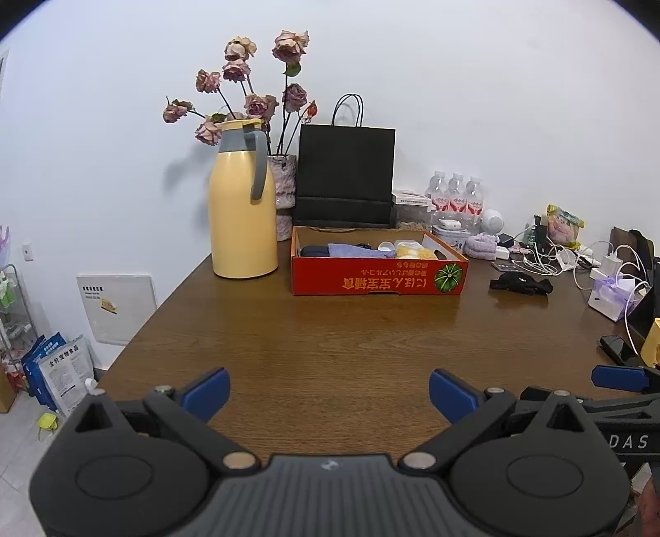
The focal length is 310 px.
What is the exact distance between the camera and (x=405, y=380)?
34.7cm

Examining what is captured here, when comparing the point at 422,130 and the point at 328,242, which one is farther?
the point at 422,130

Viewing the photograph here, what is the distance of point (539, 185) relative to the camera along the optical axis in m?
0.843

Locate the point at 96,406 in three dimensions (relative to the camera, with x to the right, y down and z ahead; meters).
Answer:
(-0.073, 0.033, 0.070)

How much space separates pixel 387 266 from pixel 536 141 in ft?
2.669

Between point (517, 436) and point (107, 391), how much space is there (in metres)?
0.399

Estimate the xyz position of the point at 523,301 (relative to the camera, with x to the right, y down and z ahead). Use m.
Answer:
(0.399, 0.005, 0.553)

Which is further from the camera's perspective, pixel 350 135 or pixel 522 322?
pixel 350 135

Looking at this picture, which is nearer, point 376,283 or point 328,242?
point 376,283

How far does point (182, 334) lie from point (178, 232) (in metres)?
0.651

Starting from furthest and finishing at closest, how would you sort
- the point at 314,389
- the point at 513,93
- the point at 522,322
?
the point at 513,93 → the point at 522,322 → the point at 314,389

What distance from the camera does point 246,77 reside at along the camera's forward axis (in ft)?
1.942

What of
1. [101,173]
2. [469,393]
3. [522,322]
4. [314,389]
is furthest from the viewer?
[101,173]

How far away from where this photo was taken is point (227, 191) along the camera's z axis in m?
0.513

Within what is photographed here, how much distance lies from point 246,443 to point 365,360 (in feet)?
0.599

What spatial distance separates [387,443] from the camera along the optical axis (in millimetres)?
263

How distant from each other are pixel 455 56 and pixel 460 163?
367 mm

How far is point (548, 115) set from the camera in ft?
2.383

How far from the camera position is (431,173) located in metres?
0.852

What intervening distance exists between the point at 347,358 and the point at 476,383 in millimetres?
167

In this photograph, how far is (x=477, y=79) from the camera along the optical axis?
701 mm

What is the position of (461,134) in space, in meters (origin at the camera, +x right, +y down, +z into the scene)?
(0.398, -0.506, 0.790)

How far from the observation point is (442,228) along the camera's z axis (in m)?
0.821
